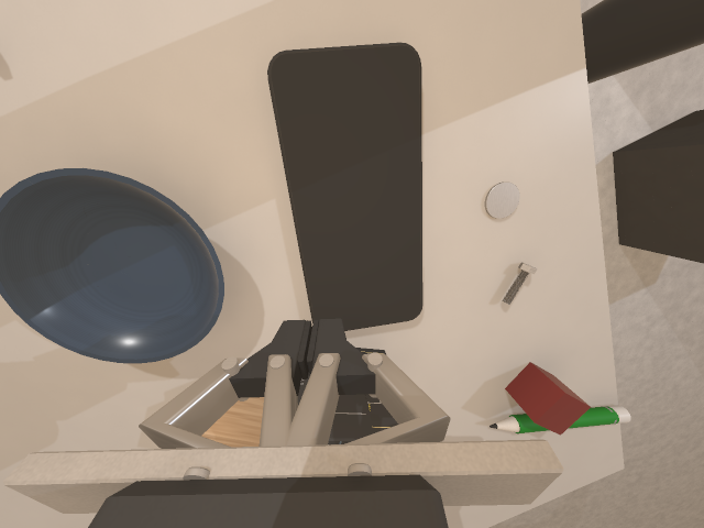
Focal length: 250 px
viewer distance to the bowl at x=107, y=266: 14.2 cm
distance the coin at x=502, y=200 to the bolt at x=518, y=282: 6.1 cm
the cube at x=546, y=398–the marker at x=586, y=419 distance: 8.6 cm
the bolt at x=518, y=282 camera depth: 17.6 cm
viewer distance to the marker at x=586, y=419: 22.7 cm
